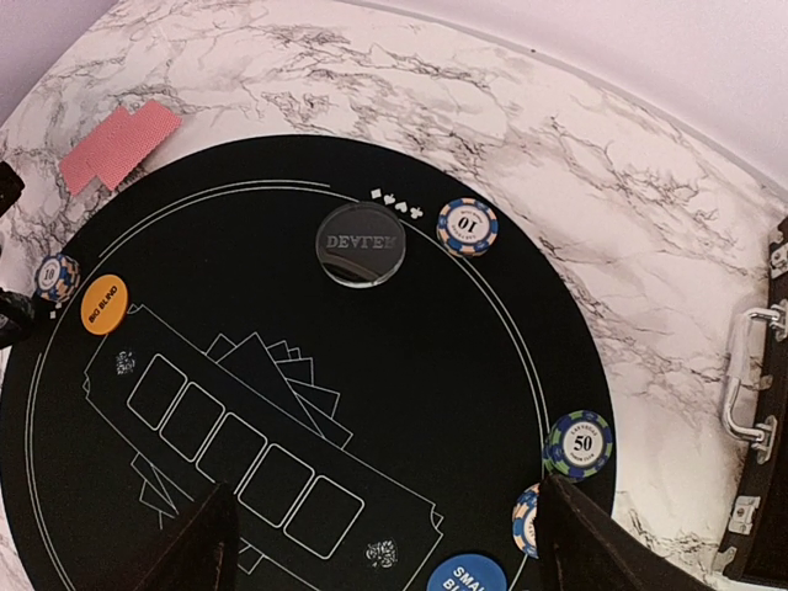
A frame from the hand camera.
Operator: Would you need to add to the orange button at (105, 302)'s x-coordinate to reach the centre's x?
Robot: Yes
Operator: To crop the blue button at (466, 571) out of the photo while keeping the orange button at (105, 302), which edge should you trim from: bottom or top?
Robot: Bottom
Operator: Ranked by vertical place in the image, with rank 1 nearest the top edge, which of the blue button at (466, 571) or the orange button at (105, 302) has the lower-numbered rank?
Robot: The orange button
Operator: If the blue button at (466, 571) were spun around to face directly away from the orange button at (105, 302), which side of the picture would it be facing, left or right?
Robot: Right
